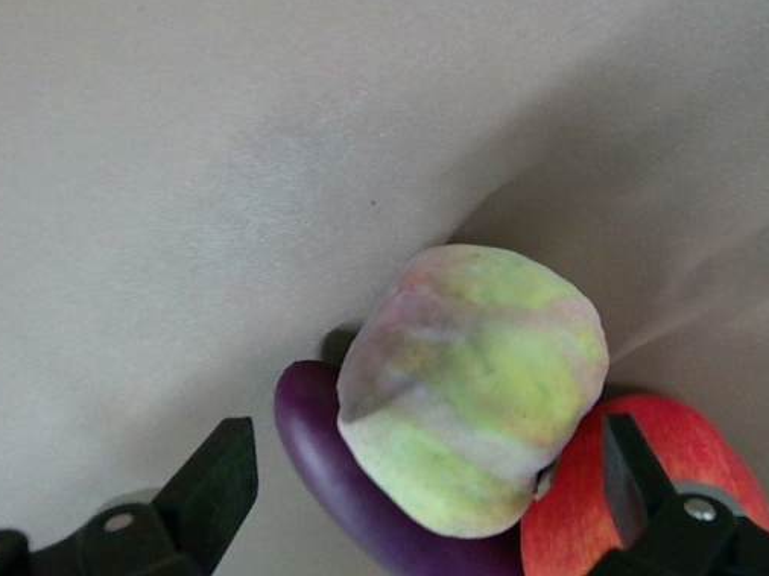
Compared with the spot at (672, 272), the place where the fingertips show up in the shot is lower.
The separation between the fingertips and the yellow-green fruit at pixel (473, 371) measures 3 centimeters.
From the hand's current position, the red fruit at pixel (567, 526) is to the right.
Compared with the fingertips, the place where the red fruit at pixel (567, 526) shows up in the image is lower.
